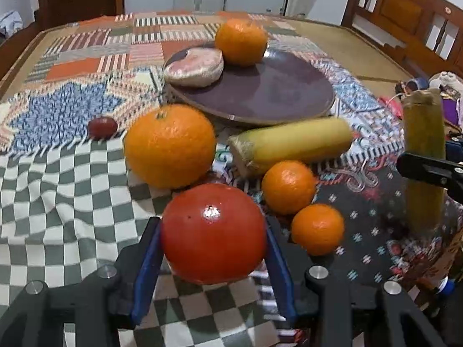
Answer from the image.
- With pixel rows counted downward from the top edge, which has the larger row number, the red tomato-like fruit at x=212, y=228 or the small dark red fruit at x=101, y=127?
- The red tomato-like fruit
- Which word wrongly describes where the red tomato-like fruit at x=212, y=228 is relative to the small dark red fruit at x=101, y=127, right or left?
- Left
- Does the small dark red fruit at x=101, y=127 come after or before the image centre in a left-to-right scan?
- Before
